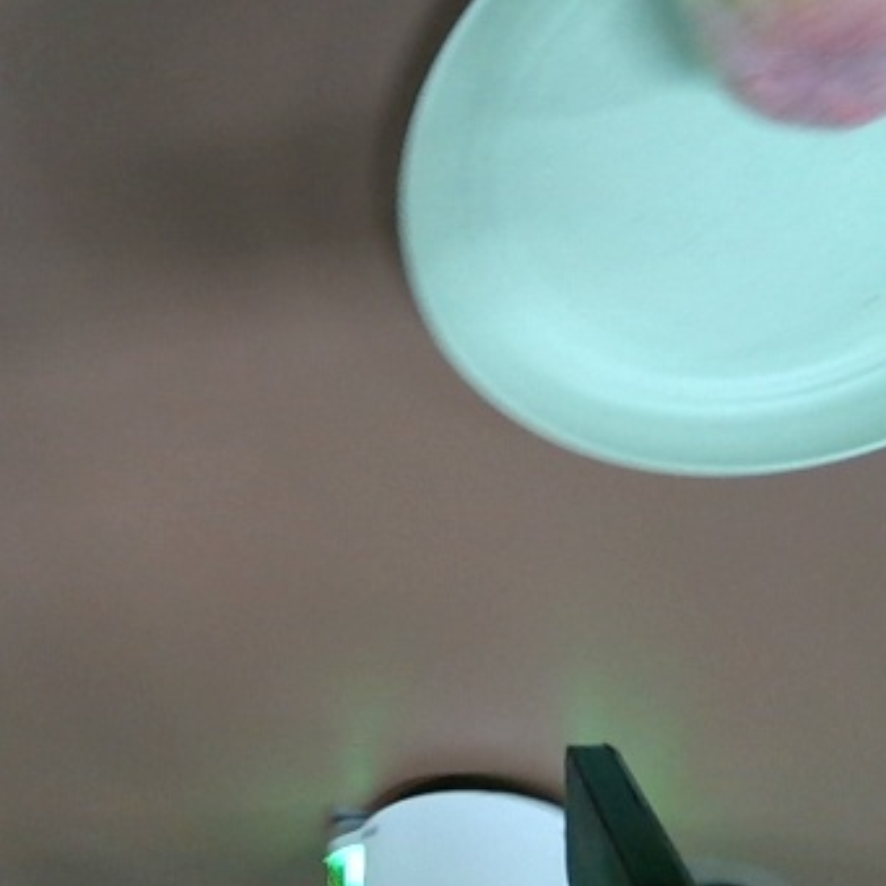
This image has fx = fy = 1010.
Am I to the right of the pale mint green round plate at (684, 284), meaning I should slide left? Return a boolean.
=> false
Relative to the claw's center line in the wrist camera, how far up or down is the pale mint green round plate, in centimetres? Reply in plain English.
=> 7.8 cm up in the tool frame.
